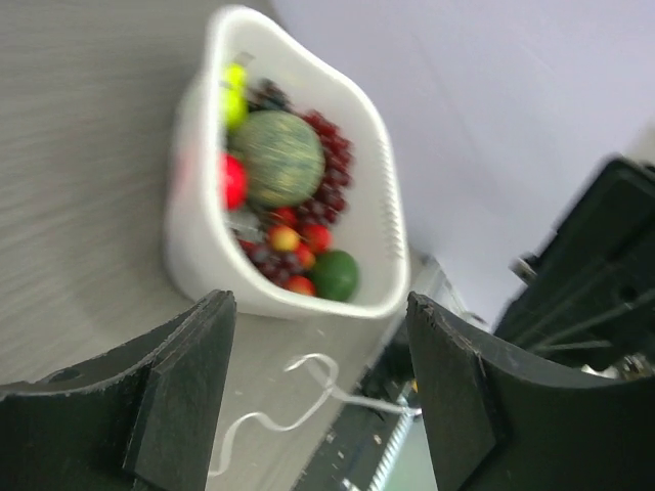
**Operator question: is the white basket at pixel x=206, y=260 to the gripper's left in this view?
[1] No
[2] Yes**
[2] Yes

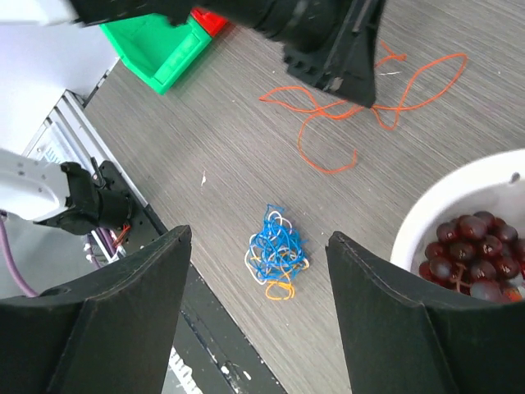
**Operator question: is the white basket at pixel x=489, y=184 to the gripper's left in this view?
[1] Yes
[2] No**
[2] No

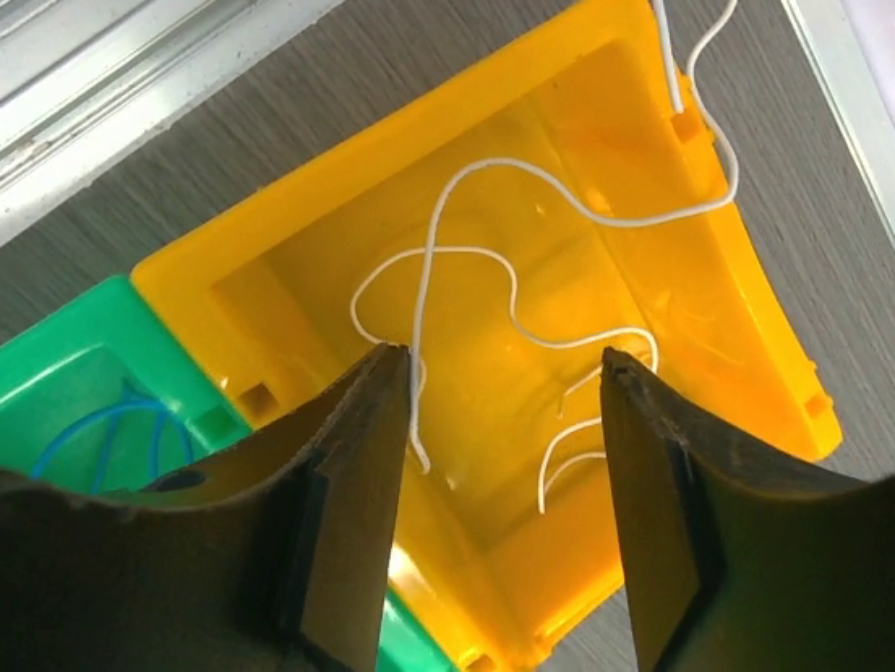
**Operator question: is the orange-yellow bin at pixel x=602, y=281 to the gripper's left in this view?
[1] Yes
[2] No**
[2] No

